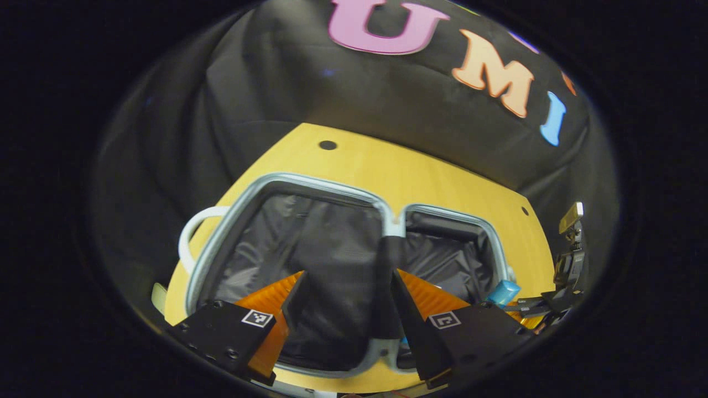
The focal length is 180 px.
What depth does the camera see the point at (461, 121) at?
It's about 43.0 centimeters away.
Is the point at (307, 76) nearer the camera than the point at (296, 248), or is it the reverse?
the point at (296, 248)
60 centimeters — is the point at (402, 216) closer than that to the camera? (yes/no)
Yes
